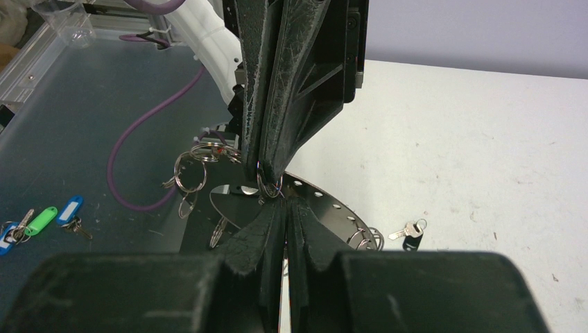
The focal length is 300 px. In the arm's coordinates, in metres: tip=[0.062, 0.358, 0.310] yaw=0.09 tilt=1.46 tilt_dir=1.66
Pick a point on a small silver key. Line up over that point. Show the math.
Small silver key: at (411, 230)
Spot straight below the gripper: (281, 305)
Offset right in the image ≈ 0.199 m
Offset up in the image ≈ 0.107 m
Image right, in the arm's axes = (cos(yaw), sin(yaw)) = (cos(0.09), sin(0.09)) = (0.996, 0.090)
Image up, in the arm's axes = (-sin(yaw), cos(yaw)) = (-0.090, 0.996)
Move = offset right × image right + offset up × image up = 0.199 × (0.996, 0.090) + 0.107 × (-0.090, 0.996) = (0.189, 0.124) m
Target = tip + move = (0.062, 0.358) + (0.189, 0.124) = (0.251, 0.482) m
Length of the move = √(0.189² + 0.124²) = 0.226 m
Lined up before moving (within 0.02 m)? 0.226 ≥ 0.02, so no
